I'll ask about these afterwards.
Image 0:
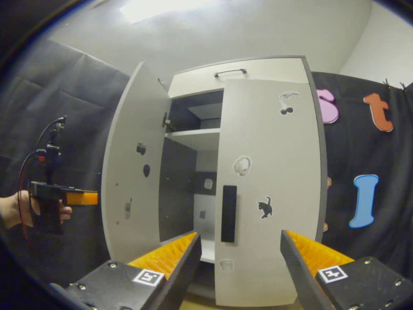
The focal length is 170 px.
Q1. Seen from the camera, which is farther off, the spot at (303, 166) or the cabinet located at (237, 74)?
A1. the cabinet located at (237, 74)

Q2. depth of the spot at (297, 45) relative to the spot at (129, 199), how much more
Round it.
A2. 0.82 meters

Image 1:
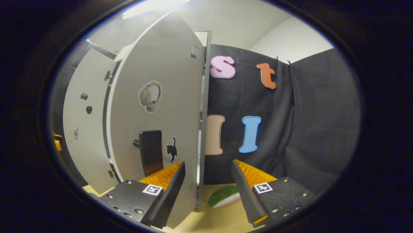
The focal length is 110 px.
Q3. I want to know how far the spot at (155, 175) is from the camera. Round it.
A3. 0.09 meters

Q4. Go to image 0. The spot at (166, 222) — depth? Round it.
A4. 0.56 meters

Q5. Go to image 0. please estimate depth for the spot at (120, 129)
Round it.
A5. 0.39 meters

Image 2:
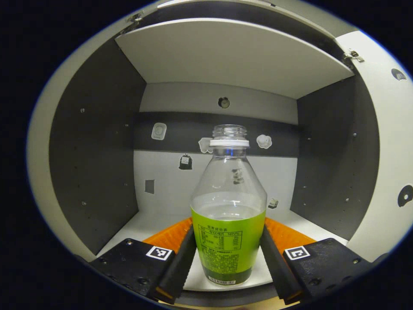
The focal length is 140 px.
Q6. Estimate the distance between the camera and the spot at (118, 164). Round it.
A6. 0.26 meters

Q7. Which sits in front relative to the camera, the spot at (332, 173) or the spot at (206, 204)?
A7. the spot at (206, 204)

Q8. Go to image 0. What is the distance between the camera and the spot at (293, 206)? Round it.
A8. 0.34 meters

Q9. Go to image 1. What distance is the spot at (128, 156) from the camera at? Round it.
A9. 0.09 meters

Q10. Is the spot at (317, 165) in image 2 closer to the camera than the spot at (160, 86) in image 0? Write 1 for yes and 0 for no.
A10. 1

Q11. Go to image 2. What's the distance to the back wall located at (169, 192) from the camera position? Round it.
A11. 0.33 meters

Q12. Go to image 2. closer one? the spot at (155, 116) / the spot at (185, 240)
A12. the spot at (185, 240)

